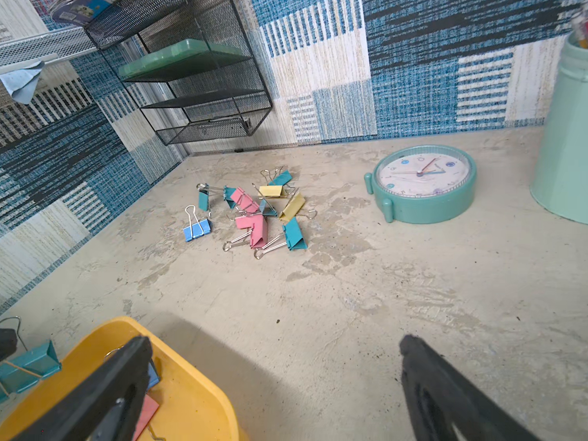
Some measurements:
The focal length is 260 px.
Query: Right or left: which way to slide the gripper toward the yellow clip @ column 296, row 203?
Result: Right.
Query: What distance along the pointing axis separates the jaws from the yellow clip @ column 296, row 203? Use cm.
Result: 34.6 cm.
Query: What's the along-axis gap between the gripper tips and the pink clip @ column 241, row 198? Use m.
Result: 0.372 m.
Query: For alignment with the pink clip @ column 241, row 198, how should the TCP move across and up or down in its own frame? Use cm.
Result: Left 6.5 cm / down 11.9 cm.
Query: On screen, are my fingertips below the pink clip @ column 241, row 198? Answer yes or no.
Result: Yes.
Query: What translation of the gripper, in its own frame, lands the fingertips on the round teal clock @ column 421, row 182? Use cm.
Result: Right 19.4 cm / down 4.6 cm / forward 26.8 cm.
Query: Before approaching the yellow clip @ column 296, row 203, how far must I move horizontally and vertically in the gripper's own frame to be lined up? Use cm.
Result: Right 3.4 cm / down 11.5 cm.
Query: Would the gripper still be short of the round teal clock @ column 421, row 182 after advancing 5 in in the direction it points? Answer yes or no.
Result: Yes.
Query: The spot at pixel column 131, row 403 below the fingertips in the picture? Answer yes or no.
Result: Yes.
